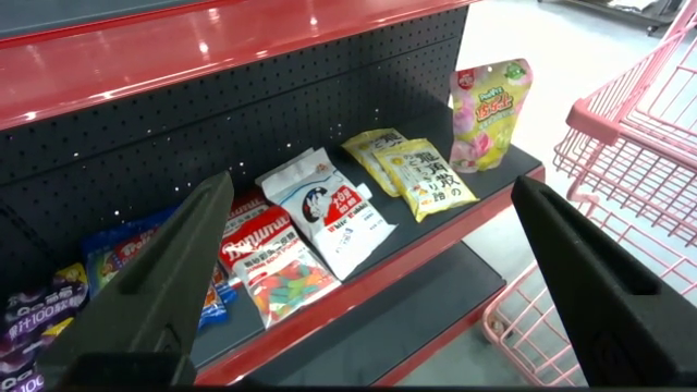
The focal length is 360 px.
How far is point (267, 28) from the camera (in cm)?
23.7
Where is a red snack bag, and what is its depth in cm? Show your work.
Pixel: (284, 276)
Edges: (245, 285), (305, 245)
Apparent size = √((305 − 245)² + (285 − 245)²) = 72 px
True size ≈ 10.3 cm
Distance from the camera = focal length × true size ÷ apparent size = 360 × 10.3 ÷ 72 = 51.5 cm
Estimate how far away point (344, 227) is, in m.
0.583
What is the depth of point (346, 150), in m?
0.753
